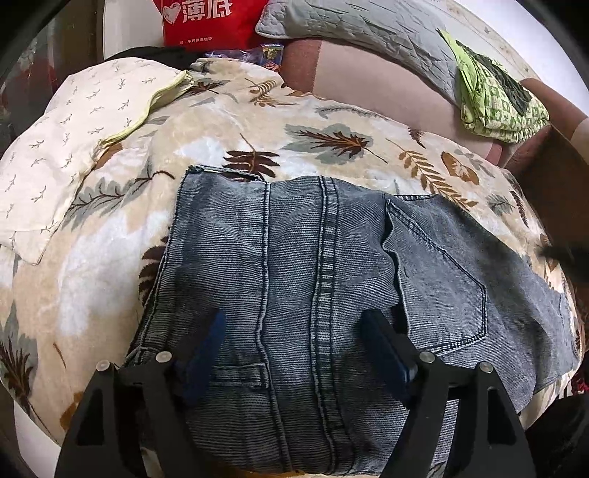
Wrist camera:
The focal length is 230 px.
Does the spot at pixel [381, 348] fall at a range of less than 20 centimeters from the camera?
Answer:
yes
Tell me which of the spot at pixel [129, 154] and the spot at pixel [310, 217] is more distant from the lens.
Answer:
the spot at pixel [129, 154]
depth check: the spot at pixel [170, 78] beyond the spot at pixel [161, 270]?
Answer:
yes
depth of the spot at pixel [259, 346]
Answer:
10.0 centimeters
